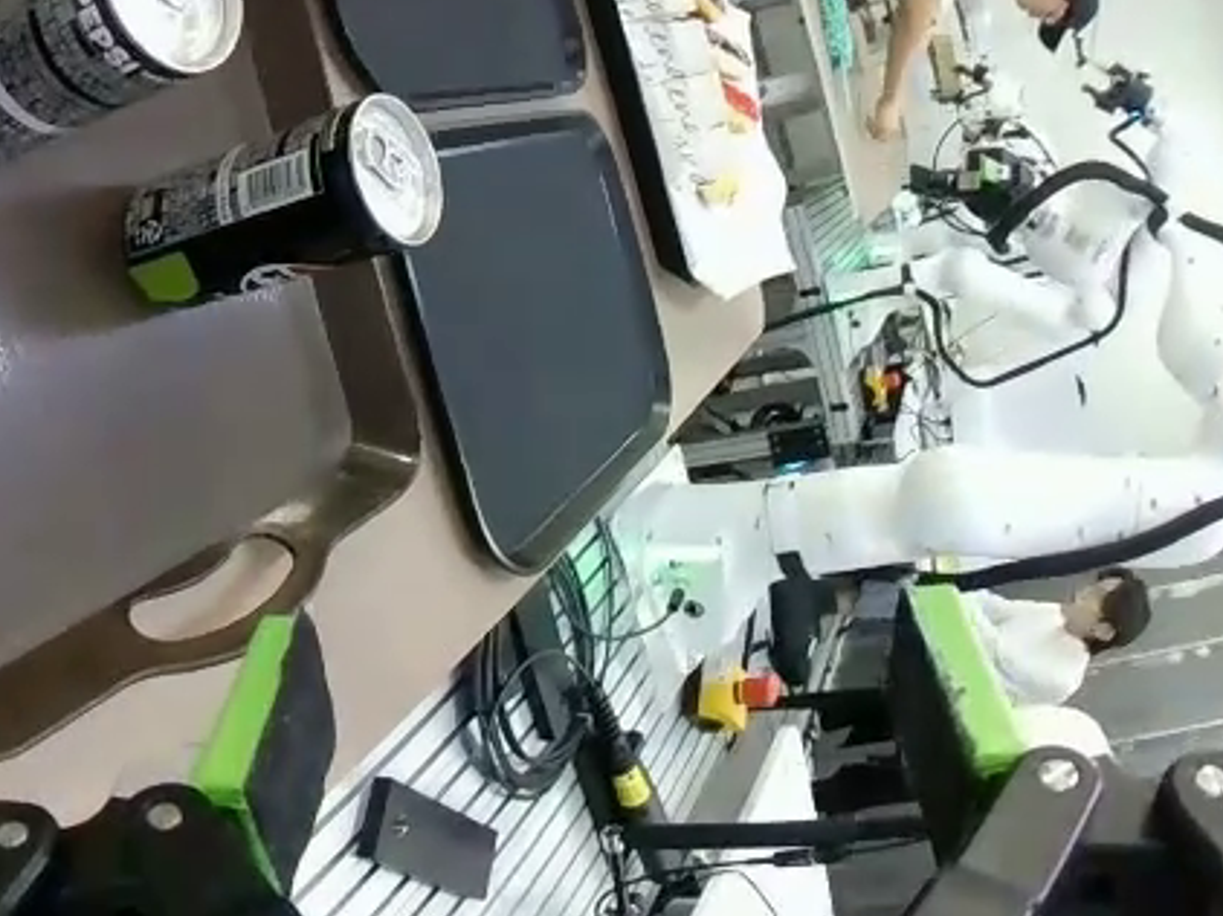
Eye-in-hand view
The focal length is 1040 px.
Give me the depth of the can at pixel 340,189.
about 31.8 centimetres
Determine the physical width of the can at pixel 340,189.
about 4.5 centimetres
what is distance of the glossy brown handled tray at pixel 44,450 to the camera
about 32.6 centimetres
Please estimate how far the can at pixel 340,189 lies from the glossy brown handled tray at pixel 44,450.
about 13.6 centimetres
